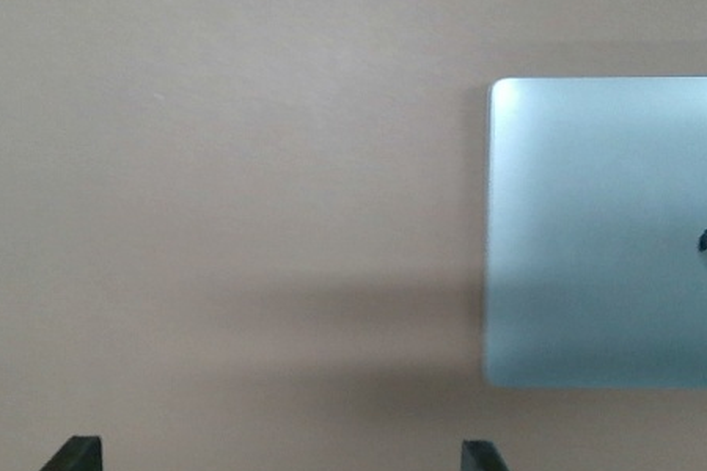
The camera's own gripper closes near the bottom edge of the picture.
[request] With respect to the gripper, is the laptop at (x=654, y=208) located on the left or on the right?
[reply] right
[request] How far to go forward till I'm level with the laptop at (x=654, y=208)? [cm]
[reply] 24.3
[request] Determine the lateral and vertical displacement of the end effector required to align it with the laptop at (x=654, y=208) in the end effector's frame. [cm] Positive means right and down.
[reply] (23.0, -5.1)
